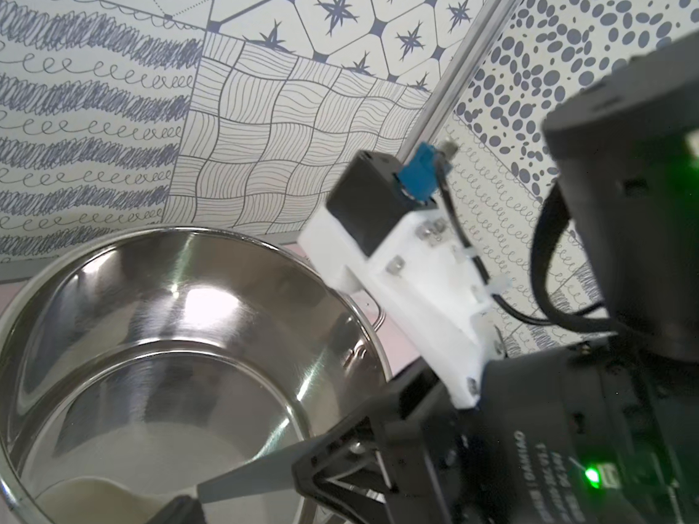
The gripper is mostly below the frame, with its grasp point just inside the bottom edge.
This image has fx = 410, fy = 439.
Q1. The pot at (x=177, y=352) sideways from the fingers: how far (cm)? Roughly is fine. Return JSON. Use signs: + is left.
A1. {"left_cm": 24}

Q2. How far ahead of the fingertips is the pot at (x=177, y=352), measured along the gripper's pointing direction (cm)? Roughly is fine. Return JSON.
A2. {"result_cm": 30}

